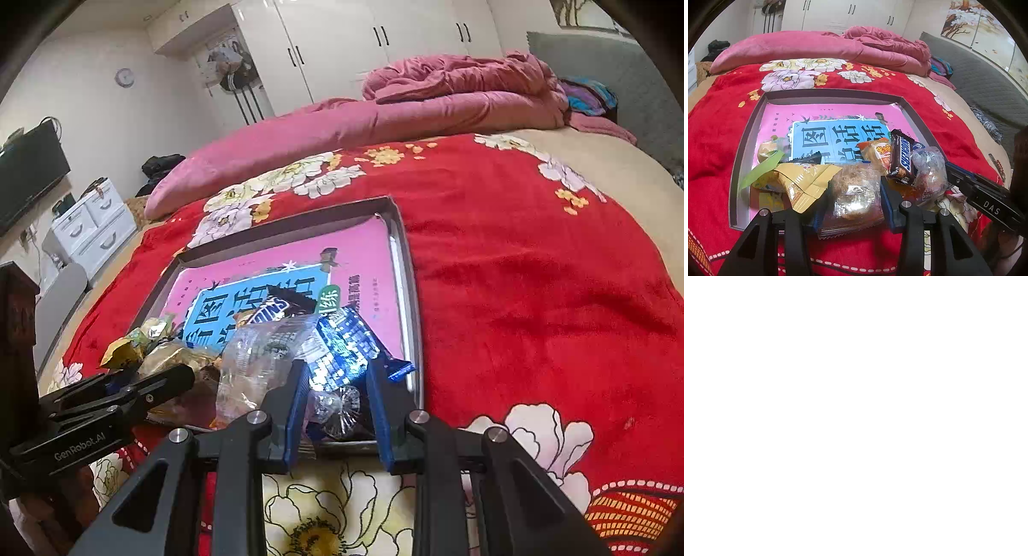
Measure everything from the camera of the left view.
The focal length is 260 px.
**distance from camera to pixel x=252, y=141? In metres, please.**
0.570

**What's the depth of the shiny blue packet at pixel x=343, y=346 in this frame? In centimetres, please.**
13.7

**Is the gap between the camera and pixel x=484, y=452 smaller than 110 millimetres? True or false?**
True

